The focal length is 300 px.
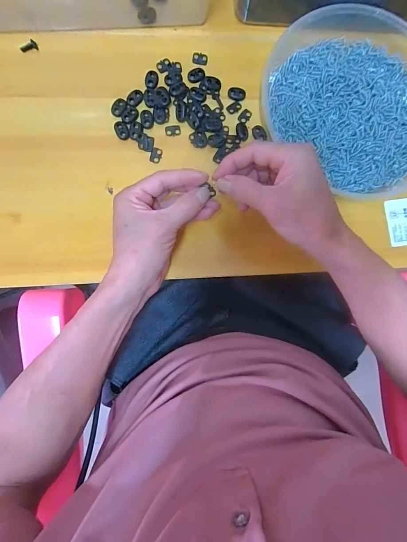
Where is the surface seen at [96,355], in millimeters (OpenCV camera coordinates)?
(-103, 82, 294)

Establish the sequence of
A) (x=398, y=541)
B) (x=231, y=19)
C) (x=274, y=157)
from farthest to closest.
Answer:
(x=231, y=19), (x=274, y=157), (x=398, y=541)

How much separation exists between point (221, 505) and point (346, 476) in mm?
91

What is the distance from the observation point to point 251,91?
1.234 ft

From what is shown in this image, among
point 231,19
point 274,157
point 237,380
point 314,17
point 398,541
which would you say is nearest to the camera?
point 398,541

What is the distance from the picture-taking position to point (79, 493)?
25.0 cm

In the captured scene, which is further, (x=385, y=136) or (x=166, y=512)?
(x=385, y=136)

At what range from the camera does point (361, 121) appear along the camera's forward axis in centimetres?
35.2

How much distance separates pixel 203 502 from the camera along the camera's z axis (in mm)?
208

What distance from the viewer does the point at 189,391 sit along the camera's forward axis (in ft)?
0.965

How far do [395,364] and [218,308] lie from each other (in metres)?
0.205

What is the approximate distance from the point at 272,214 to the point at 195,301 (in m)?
0.179

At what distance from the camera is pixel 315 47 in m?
0.383

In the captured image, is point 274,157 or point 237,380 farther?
point 237,380

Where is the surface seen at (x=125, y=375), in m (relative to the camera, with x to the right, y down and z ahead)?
(-0.094, 0.127, 0.370)

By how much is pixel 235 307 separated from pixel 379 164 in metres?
0.246

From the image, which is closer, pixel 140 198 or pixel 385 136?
pixel 140 198

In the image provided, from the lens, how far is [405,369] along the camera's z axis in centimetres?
31.4

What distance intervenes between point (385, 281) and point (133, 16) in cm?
41.6

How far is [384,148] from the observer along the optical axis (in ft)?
1.161

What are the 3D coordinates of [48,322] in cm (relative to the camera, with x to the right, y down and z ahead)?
(-18.4, 6.1, 36.0)

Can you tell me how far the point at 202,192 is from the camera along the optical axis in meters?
0.299

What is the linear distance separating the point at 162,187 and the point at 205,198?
4.2 cm
